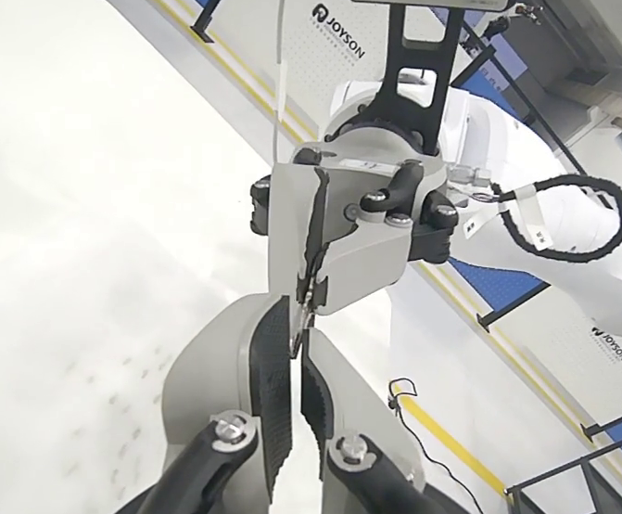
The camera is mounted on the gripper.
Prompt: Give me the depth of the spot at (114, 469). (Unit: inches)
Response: about 8.9 inches

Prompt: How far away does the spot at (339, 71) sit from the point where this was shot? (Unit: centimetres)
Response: about 290.9 centimetres

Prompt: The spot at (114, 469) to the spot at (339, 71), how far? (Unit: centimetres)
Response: about 296.4 centimetres

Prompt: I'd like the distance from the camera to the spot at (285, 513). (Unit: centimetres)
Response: about 29.1 centimetres

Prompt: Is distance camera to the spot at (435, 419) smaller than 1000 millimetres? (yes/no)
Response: no

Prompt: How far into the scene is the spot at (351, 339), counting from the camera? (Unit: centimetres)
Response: about 53.6 centimetres

